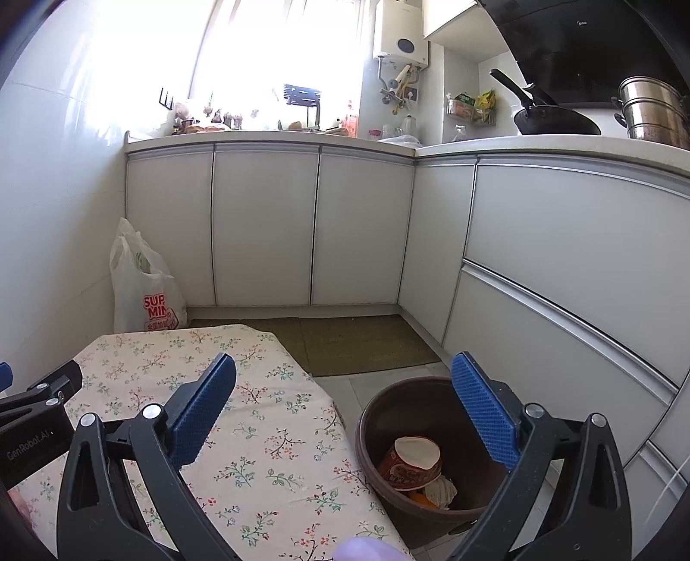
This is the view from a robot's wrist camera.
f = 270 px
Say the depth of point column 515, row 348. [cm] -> 55.8 centimetres
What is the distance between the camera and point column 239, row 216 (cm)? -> 92.3 centimetres
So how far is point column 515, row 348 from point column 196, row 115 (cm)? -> 184.6 centimetres
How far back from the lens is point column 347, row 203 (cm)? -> 101.5 centimetres
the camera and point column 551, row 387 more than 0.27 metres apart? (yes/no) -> yes
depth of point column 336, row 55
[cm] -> 126.6 centimetres
